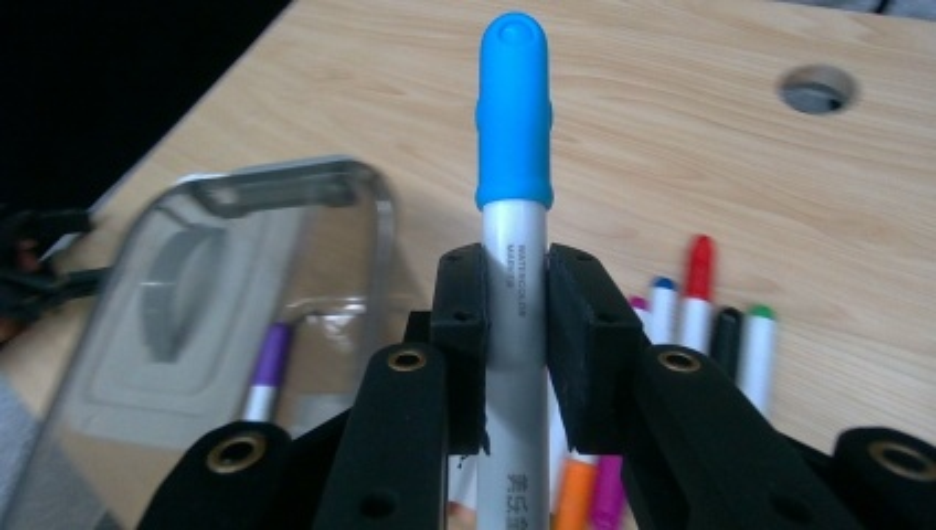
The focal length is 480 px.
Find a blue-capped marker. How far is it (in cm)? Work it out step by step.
Location: (515, 166)
Opposite edges: (475, 110), (550, 110)
Span in the image = 550 - 475 = 75 px
Actual span ≈ 1.6 cm
Depth = focal length * actual span / span in the image = 480 * 1.6 / 75 = 10.2 cm
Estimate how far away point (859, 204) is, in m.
0.303
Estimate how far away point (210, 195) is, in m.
0.278
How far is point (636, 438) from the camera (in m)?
0.072
